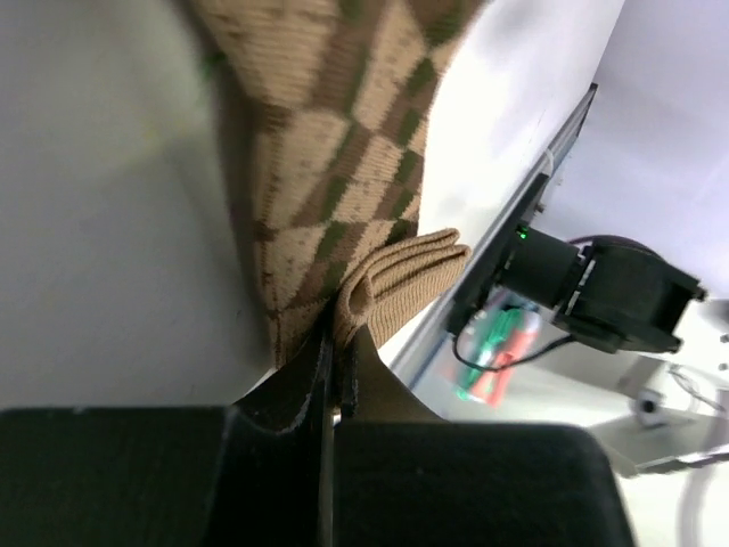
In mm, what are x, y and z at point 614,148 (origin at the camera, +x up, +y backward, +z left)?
(172, -594, -339)

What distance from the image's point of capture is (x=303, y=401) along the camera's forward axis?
0.081 m

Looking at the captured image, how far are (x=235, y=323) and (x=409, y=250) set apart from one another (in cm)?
6.5

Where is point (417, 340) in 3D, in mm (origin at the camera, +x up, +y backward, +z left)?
(-44, -311, -38)

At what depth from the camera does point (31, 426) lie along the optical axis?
3.3 centimetres

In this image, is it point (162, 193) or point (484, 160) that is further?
point (484, 160)

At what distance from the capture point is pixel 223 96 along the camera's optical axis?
77 millimetres

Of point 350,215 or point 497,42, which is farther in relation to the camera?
point 497,42

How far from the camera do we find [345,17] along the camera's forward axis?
3.09 inches

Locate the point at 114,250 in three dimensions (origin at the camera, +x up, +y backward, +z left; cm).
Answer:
(0.4, -7.2, 4.1)

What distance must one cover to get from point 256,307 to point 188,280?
2.9 cm

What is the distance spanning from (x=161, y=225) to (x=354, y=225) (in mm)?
54

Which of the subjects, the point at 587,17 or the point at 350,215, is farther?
the point at 587,17

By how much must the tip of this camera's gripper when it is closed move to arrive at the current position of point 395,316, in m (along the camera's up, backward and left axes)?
(0.004, -0.010, -0.018)

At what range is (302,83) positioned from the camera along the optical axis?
79mm

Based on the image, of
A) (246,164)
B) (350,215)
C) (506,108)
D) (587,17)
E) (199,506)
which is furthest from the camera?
(587,17)

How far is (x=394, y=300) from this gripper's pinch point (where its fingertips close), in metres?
0.020

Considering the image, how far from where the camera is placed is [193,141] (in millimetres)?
76

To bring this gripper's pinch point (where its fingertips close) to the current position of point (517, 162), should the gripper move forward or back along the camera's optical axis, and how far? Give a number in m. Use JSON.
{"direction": "forward", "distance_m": 0.191}

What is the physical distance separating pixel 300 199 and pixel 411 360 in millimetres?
240

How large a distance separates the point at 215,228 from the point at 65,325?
0.032 metres

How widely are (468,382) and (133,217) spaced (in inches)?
33.28

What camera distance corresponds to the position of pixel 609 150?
60.1 cm

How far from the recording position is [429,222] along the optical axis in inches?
8.41

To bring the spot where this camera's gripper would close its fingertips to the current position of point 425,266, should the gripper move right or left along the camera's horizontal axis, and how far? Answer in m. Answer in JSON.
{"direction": "right", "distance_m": 0.029}

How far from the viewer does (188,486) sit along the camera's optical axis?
0.100 ft

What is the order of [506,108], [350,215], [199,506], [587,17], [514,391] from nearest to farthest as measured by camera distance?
[199,506], [350,215], [506,108], [587,17], [514,391]
